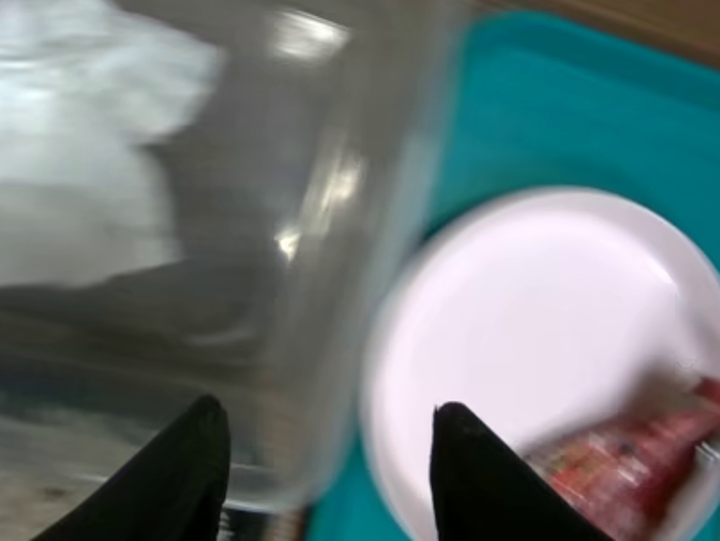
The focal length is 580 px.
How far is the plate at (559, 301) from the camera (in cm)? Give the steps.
True size: about 17.7 cm
Edge pixels: (362, 419), (703, 253)
Size in the image = sqrt((703 - 362)^2 + (419 - 253)^2) = 379 px
Depth = focal length * true size / size in the image = 580 * 17.7 / 379 = 27.1 cm
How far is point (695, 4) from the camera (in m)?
0.30
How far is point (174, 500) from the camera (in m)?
0.07
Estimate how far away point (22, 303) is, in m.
0.24
